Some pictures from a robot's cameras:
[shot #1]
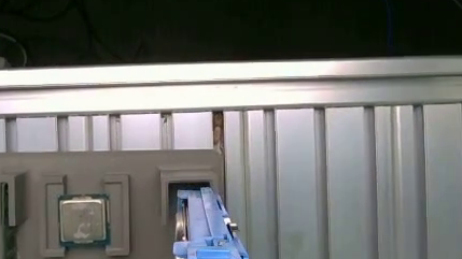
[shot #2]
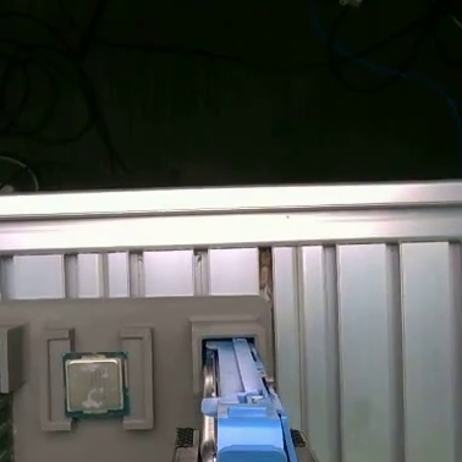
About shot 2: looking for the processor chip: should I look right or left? Left
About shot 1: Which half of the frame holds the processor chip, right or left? Left
